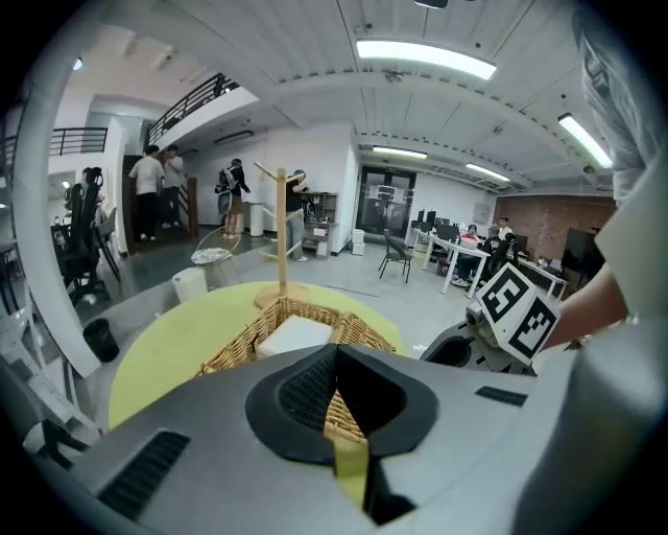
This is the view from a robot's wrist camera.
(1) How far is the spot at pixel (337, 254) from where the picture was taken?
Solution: approximately 11.4 feet
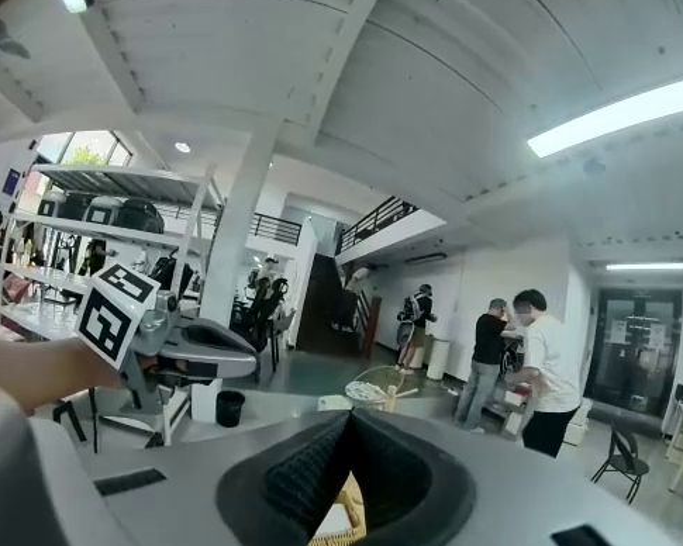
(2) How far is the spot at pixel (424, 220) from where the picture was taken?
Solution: approximately 10.5 feet
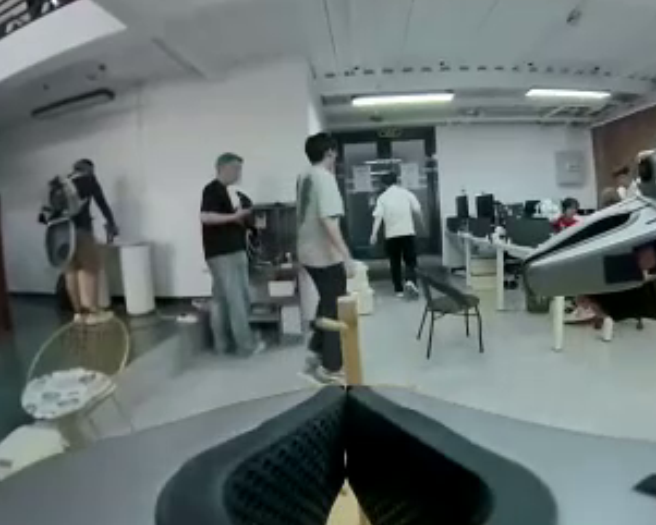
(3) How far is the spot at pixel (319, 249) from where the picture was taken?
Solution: approximately 6.8 feet
